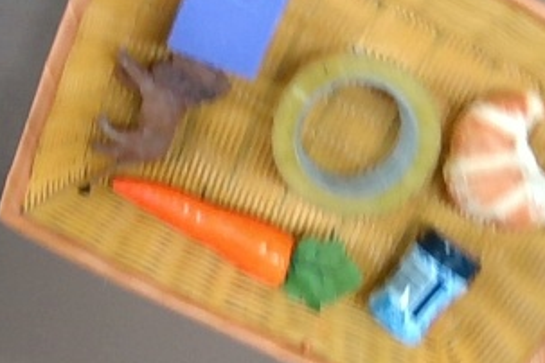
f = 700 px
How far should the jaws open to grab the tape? 11.6 centimetres
